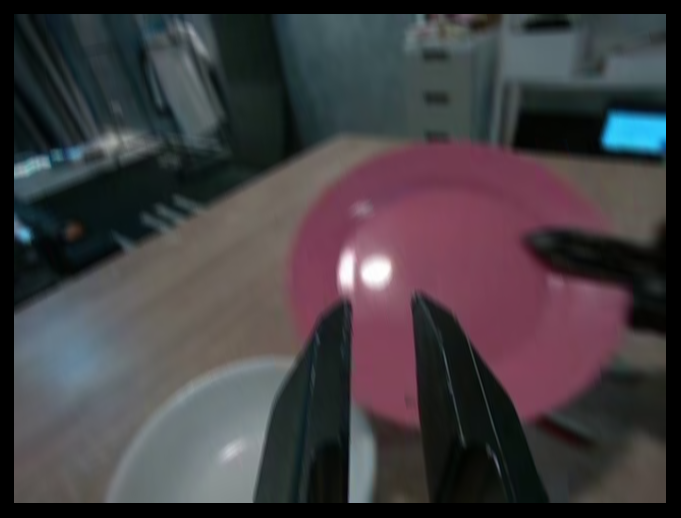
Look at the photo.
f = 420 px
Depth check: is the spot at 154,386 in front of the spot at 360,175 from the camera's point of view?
No.

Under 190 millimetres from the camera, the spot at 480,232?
No.

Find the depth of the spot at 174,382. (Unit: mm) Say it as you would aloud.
Three hundred seventy-three millimetres.

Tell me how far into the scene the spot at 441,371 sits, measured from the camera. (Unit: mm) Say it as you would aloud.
Eighty millimetres.

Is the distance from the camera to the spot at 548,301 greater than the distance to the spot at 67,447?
No.

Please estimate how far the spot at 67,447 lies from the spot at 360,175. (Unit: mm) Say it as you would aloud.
Three hundred seventeen millimetres.

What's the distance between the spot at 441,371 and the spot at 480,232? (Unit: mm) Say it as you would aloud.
Two hundred thirty millimetres.

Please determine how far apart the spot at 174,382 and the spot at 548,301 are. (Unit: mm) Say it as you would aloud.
Three hundred fourteen millimetres.

